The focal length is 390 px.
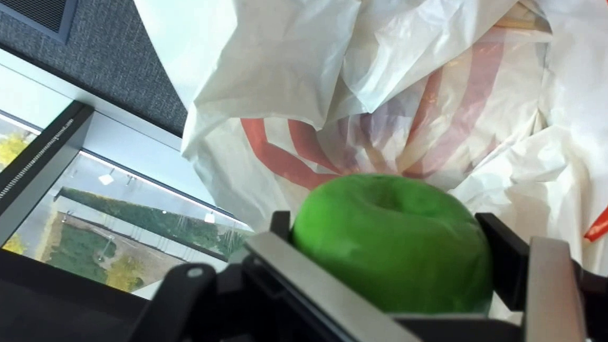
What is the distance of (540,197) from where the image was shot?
31.6cm

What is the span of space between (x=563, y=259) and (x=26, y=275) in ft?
2.98

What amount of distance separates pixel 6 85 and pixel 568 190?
1369mm

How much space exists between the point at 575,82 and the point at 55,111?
130.1cm

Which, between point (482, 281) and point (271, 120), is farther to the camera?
point (271, 120)

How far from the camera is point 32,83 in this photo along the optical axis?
44.26 inches

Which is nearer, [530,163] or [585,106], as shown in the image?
[585,106]

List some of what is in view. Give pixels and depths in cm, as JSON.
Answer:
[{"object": "crumpled white plastic bag", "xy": [298, 51], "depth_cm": 25.3}, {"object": "green apple", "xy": [393, 246], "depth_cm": 11.3}]

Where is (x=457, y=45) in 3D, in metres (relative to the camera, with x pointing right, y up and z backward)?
(0.099, 0.080, -0.247)

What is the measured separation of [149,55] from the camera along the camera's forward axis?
1085 mm

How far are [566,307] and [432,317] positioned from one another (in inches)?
1.17

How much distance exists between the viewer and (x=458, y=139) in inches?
13.50

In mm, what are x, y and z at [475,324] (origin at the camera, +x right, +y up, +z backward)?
(40, -36, -90)

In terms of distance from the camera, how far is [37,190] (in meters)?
0.97

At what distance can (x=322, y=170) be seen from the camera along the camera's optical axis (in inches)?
13.19

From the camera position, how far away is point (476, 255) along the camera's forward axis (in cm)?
12.3

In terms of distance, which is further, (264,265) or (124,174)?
(124,174)

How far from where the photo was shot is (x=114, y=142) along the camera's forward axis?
125.8cm
